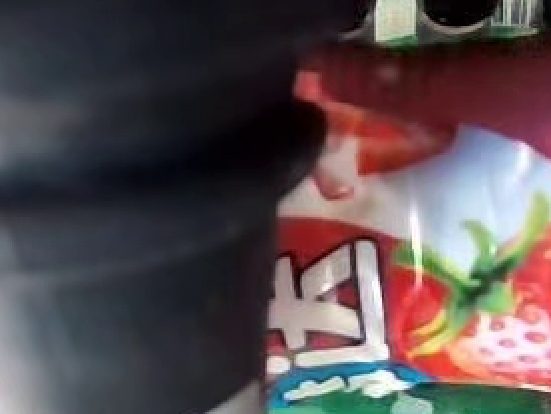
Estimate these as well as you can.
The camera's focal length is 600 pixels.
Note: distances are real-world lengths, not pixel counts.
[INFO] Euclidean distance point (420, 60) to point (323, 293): 40 mm
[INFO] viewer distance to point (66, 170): 58 mm
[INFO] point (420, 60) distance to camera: 97 mm
